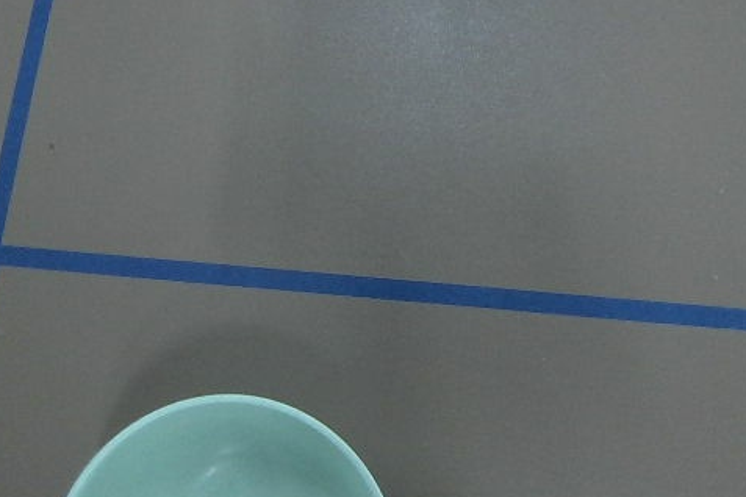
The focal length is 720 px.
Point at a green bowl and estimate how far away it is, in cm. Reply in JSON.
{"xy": [229, 475], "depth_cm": 32.4}
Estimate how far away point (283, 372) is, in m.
0.339
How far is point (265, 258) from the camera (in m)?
0.350
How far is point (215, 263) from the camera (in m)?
0.351
